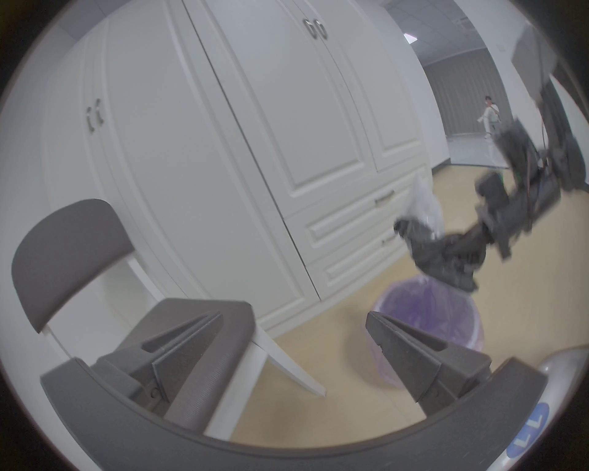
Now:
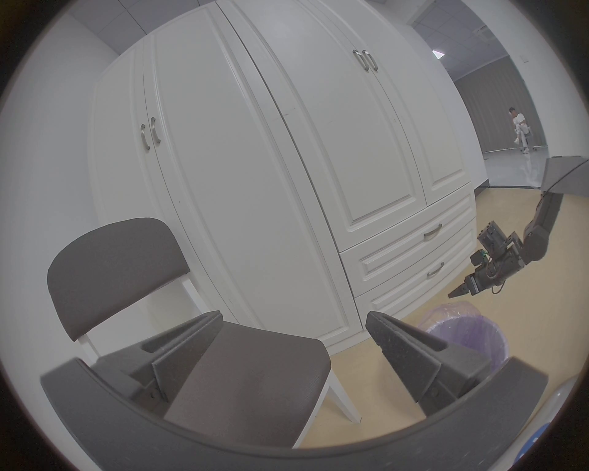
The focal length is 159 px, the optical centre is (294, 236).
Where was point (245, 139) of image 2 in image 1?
[183, 110]
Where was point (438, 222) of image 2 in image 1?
[390, 189]
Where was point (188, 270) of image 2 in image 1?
[132, 249]
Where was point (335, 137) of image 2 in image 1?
[275, 101]
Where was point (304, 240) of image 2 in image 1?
[245, 208]
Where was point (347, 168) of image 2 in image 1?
[287, 132]
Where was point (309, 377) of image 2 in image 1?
[226, 340]
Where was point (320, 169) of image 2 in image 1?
[258, 133]
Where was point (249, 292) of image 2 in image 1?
[196, 267]
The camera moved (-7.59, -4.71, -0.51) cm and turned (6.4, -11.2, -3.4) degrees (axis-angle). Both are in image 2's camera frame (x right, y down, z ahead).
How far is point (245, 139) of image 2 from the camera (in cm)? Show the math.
In image 1: (183, 110)
Lens distortion: too large to triangulate
Estimated depth ≈ 39.2 cm
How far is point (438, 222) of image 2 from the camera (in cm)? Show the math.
In image 1: (390, 189)
Lens distortion: too large to triangulate
Estimated depth ≈ 49.8 cm
